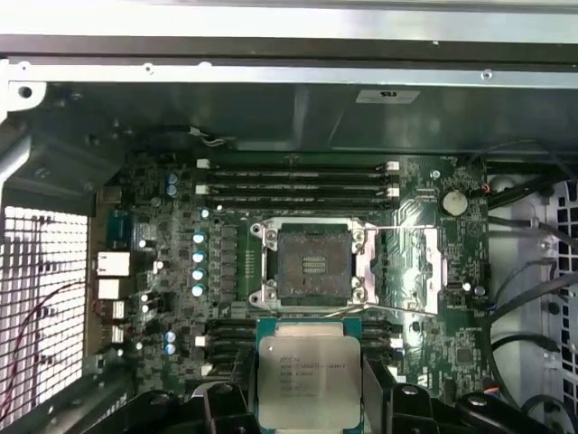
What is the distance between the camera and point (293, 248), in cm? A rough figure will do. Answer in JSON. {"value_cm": 29}
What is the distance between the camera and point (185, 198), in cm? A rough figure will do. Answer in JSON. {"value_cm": 29}
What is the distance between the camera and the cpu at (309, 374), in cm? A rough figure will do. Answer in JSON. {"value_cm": 15}
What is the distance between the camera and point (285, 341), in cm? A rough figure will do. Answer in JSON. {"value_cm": 15}
